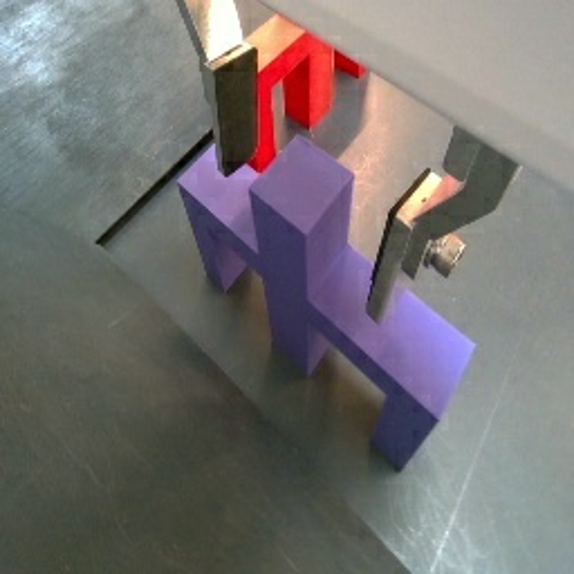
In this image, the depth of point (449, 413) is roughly 19.6 cm.
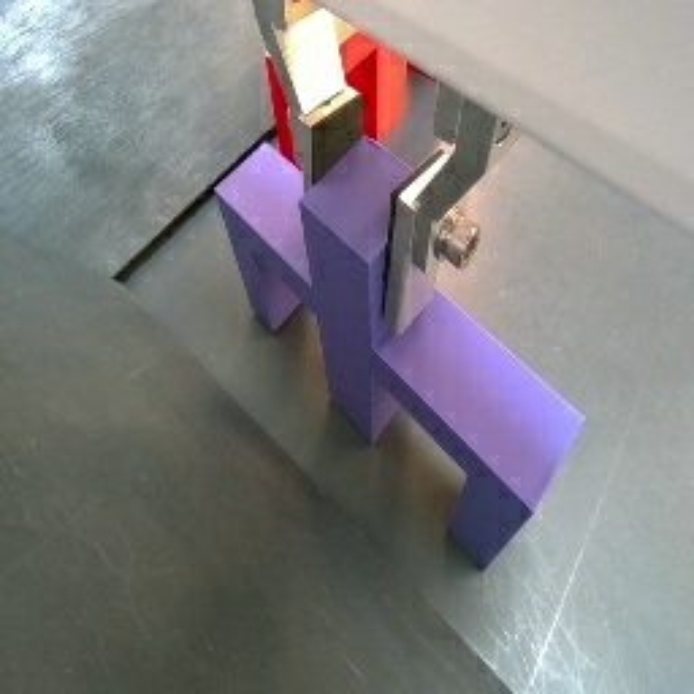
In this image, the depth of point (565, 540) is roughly 18.1 cm.
